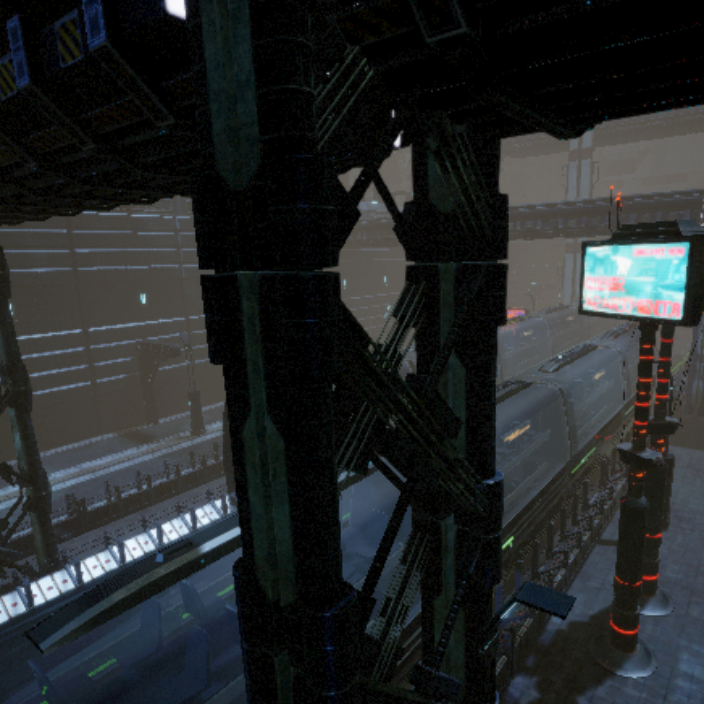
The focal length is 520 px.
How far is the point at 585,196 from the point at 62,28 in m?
54.6

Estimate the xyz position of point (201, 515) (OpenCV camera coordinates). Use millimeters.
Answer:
(-5175, 5769, 18305)

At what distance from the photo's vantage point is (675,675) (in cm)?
1043

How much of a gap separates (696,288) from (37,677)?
1129 centimetres

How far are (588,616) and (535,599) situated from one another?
9567 mm

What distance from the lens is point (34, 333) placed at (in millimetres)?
27444

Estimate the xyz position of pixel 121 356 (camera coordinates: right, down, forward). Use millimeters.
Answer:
(-12752, 321, 30357)

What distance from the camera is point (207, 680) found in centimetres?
699

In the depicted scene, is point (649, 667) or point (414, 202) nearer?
point (414, 202)

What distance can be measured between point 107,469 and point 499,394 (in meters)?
18.9

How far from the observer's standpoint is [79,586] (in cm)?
1480

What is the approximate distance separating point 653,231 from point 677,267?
41.3 inches

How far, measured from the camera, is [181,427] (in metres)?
30.6

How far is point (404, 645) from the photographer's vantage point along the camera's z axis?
9.89 metres

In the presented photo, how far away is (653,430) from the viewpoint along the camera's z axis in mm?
11961

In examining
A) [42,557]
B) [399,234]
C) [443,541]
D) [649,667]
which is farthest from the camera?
[42,557]

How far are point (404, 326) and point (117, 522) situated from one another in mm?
17885

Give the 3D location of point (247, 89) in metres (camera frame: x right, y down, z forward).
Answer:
(-0.60, -1.54, 3.21)

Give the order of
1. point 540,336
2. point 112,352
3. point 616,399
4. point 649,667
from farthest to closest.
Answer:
1. point 540,336
2. point 112,352
3. point 616,399
4. point 649,667

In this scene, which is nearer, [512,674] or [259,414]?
[259,414]

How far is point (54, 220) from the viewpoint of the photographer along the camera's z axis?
2742cm

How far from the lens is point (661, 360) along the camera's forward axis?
11794mm
